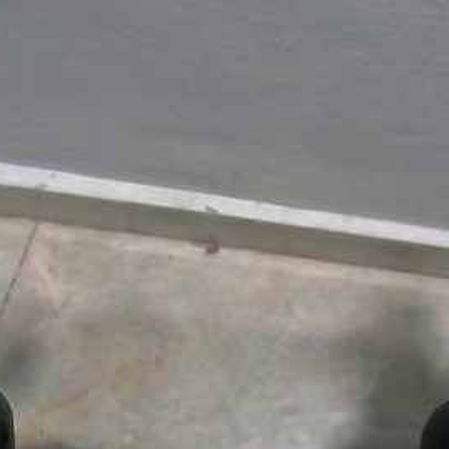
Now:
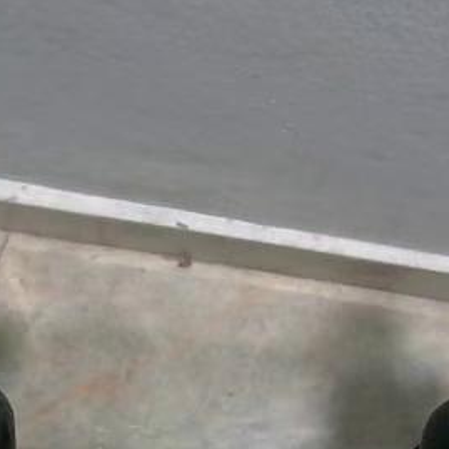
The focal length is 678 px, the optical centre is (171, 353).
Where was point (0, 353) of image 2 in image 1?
[31, 340]
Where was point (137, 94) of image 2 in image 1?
[167, 72]
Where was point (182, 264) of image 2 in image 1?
[210, 250]
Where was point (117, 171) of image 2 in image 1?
[146, 154]
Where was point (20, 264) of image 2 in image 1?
[49, 253]
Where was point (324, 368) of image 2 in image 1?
[354, 351]
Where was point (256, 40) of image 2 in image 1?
[287, 11]
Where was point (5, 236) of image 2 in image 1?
[34, 225]
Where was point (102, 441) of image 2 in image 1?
[133, 427]
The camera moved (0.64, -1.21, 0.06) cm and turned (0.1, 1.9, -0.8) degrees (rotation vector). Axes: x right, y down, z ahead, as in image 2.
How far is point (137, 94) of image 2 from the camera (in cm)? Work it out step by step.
Match in image 1: (167, 72)
Lens distortion: small
Without the rotation = (167, 72) rotated by (-0.1, -1.9, 0.8) degrees = (148, 73)
Disparity in y = 73 - 94 = -21 px
Pixels from centre = 73 - 353 = -280 px
Depth = (focal length * move down - pixels from centre * move ahead) / disparity = (678 * (-1.21) - (-280) * 0.06) / (-21) = (-820.38 - (-16.8)) / (-21) = -803.58 / (-21) = 38.3 cm
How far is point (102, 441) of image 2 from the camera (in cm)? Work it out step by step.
Match in image 1: (133, 427)
Lens distortion: small
Without the rotation = (133, 427) rotated by (-0.1, -1.9, 0.8) degrees = (109, 428)
Disparity in y = 428 - 441 = -13 px
Pixels from centre = 428 - 353 = 75 px
Depth = (focal length * move down - pixels from centre * move ahead) / disparity = (678 * (-1.21) - 75 * 0.06) / (-13) = (-820.38 - 4.5) / (-13) = -824.88 / (-13) = 63.5 cm
